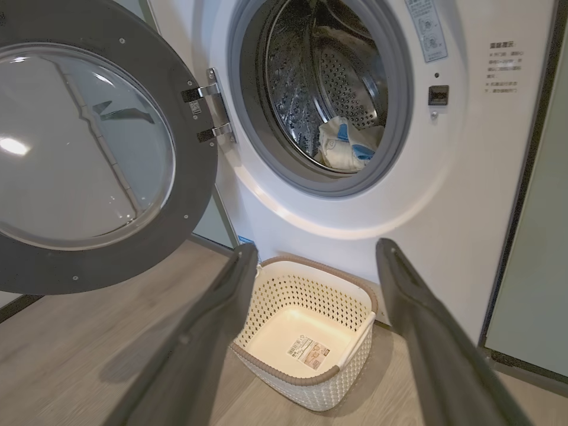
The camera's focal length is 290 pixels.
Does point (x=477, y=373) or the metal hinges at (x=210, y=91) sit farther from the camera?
the metal hinges at (x=210, y=91)
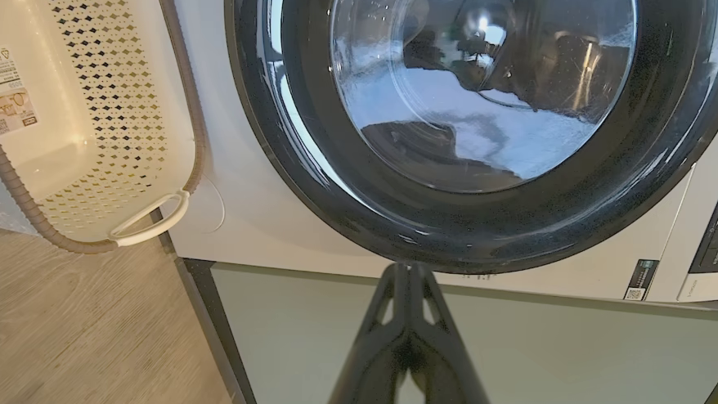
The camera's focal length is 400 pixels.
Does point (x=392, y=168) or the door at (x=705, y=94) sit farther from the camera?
point (x=392, y=168)
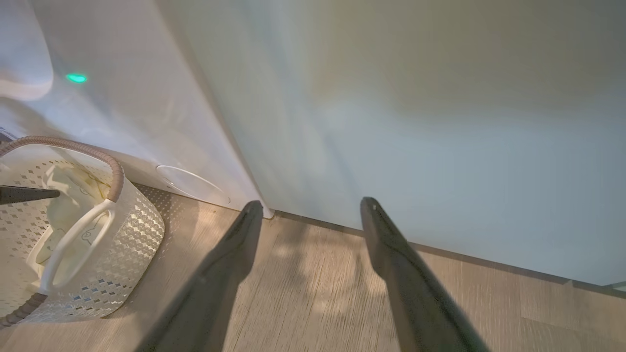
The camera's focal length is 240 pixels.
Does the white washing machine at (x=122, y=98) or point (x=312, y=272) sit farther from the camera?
point (x=312, y=272)
